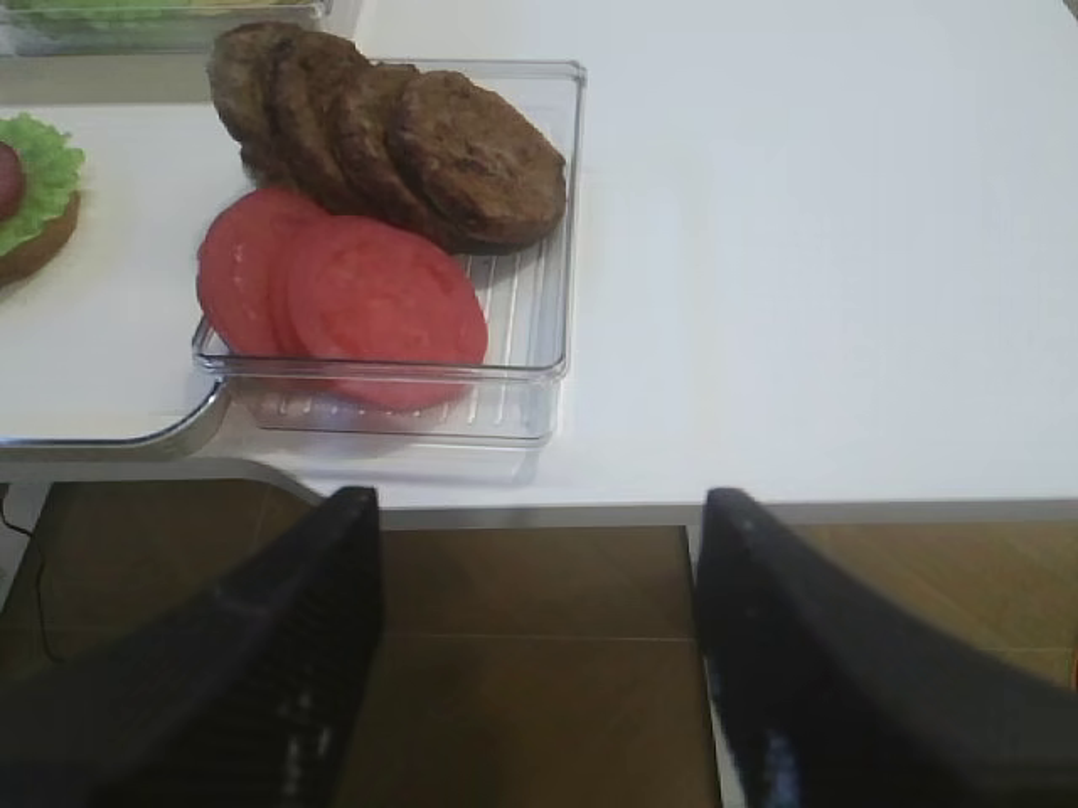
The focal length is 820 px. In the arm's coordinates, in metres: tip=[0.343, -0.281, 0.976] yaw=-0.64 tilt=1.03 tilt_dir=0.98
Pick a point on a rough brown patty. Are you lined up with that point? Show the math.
Rough brown patty: at (469, 152)
Where the gripper would land, going straight down: (583, 780)
Error right in the image ≈ -0.041 m
Error up in the image ≈ 0.251 m
Image right, in the arm's axes = (cos(yaw), sin(yaw)) = (cos(-0.64), sin(-0.64)) = (0.802, -0.597)
Image up, in the arm's axes = (-sin(yaw), cos(yaw)) = (0.597, 0.802)
Move = error right × image right + error up × image up = -0.041 × (0.802, -0.597) + 0.251 × (0.597, 0.802) = (0.117, 0.226) m
New position = tip + move = (0.343, -0.281) + (0.117, 0.226) = (0.460, -0.055) m
Length of the move = √(0.117² + 0.226²) = 0.254 m
Lined up (within 0.02 m)? 0.254 ≥ 0.02, so no
